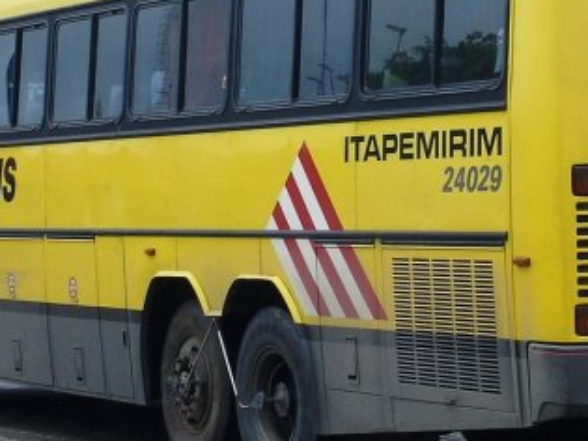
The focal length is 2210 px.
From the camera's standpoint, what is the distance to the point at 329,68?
12.3 metres

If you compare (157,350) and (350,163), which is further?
(157,350)

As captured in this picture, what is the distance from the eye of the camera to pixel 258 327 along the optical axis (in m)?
13.0

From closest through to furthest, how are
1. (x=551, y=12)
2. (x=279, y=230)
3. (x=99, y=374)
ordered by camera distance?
(x=551, y=12) → (x=279, y=230) → (x=99, y=374)

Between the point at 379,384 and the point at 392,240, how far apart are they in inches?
30.2

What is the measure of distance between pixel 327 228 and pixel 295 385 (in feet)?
3.17

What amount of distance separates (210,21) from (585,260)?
13.5 feet

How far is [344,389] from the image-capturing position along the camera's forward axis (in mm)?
12041

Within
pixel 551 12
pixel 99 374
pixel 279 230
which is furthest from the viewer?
pixel 99 374

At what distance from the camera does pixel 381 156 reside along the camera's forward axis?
38.5ft

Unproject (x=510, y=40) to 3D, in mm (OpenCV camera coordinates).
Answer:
(1049, -873, 10689)

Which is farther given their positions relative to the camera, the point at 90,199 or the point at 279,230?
the point at 90,199

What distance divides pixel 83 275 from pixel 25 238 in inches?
38.4

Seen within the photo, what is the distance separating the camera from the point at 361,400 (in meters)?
11.9

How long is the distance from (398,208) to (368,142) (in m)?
0.48

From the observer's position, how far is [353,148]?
1201 centimetres

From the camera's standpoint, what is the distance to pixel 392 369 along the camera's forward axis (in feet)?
38.1

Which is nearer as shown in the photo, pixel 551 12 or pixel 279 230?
pixel 551 12

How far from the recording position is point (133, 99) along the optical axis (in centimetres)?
1453

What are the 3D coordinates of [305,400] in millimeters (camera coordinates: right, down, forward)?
(63, 1005, 12397)

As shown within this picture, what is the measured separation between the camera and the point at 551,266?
10.3 metres

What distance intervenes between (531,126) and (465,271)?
0.91 m

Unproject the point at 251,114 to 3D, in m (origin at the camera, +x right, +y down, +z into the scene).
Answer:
(-0.25, -0.62, 13.11)
